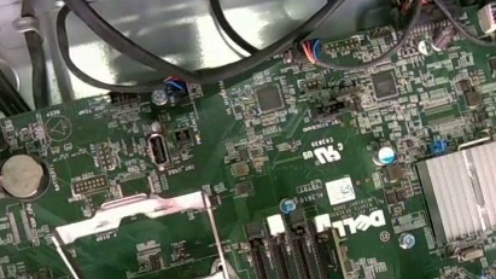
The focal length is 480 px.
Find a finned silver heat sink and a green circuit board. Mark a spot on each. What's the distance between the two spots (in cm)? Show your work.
Finned silver heat sink: at (471, 190), depth: about 23.4 cm
Green circuit board: at (375, 156), depth: about 23.7 cm
Offset across the image: about 4.9 cm
Depth offset = 23.7 - 23.4 = 0.3 cm
Distance = sqrt(offset across the image^2 + depth offset^2) = sqrt(4.9^2 + 0.3^2) = 4.9 cm
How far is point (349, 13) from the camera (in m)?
0.253
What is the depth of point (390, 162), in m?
0.237
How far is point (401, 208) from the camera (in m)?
0.240
